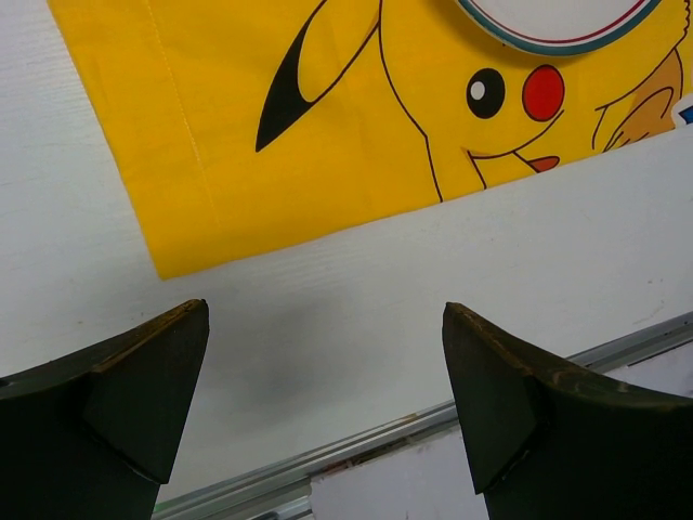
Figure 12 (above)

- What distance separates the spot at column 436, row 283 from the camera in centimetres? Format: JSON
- {"answer_cm": 29.8}
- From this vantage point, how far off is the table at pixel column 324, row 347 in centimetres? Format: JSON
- {"answer_cm": 28.8}
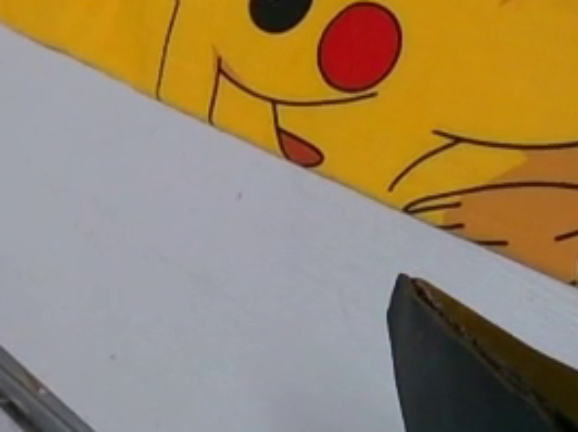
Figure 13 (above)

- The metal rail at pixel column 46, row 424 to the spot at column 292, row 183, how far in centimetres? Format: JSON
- {"answer_cm": 18.3}
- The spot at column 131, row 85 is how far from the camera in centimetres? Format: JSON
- {"answer_cm": 39.5}
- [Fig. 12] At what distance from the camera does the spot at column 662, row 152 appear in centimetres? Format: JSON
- {"answer_cm": 32.1}
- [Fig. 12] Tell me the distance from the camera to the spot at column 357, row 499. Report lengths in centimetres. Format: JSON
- {"answer_cm": 32.5}
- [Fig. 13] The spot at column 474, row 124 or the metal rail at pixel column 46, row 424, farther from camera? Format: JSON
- {"answer": "metal rail at pixel column 46, row 424"}
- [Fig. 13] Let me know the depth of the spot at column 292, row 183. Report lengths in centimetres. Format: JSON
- {"answer_cm": 34.7}
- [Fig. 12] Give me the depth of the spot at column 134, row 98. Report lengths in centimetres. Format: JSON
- {"answer_cm": 21.9}
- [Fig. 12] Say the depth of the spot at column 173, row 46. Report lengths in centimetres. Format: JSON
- {"answer_cm": 21.8}
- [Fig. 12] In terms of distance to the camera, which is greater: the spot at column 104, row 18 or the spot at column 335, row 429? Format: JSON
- {"answer": "spot at column 335, row 429"}
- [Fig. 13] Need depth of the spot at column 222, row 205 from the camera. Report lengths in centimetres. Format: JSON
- {"answer_cm": 36.5}
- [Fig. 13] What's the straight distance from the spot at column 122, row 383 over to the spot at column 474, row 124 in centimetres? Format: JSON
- {"answer_cm": 19.8}
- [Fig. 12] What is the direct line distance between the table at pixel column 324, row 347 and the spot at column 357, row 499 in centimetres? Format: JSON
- {"answer_cm": 13.3}
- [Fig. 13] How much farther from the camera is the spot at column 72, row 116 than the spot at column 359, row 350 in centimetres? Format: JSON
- {"answer_cm": 8.9}
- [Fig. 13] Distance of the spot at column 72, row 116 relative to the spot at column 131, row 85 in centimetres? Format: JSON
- {"answer_cm": 4.1}
